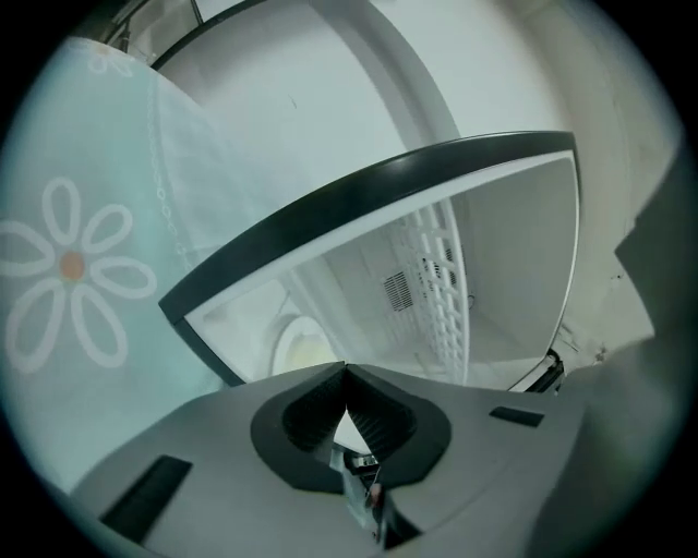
Query: How far does the camera sit from pixel (359, 371)? I need it in cm.
Result: 9.2
Query: Tell me how far into the scene pixel (483, 203) sits, measured from the camera. I need it in cm.
Result: 22.2
Query: Find the depth of pixel (480, 318). I need it in cm.
Result: 34.9
Query: What's the straight distance from pixel (483, 316) over to pixel (477, 356)? I need it in cm.
Result: 11.5
Query: Quick one: pixel (483, 316) or pixel (477, 356), which is farther out from the camera?
Result: pixel (483, 316)
Query: How far into the scene is pixel (253, 247), counting from the camera? I need it in cm.
Result: 7.3
Query: Depth to pixel (424, 172), please. I need it in cm.
Result: 6.6
